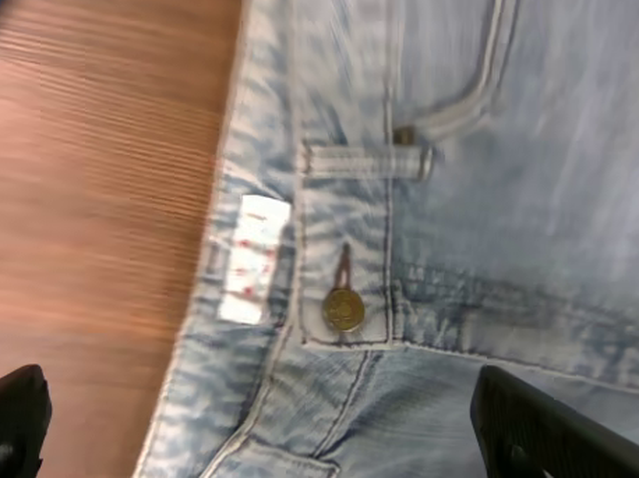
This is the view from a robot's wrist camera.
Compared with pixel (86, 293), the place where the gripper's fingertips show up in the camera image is lower.
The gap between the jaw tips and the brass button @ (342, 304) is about 108 mm.
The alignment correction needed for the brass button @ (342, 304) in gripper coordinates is 34 mm to the right and 44 mm down.
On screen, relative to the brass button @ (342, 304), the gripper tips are lower.
